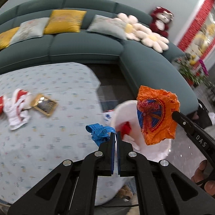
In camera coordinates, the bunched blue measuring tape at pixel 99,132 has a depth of 13 centimeters.
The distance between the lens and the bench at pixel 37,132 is 25 centimeters.
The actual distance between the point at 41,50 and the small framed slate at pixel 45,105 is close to 66 centimeters.
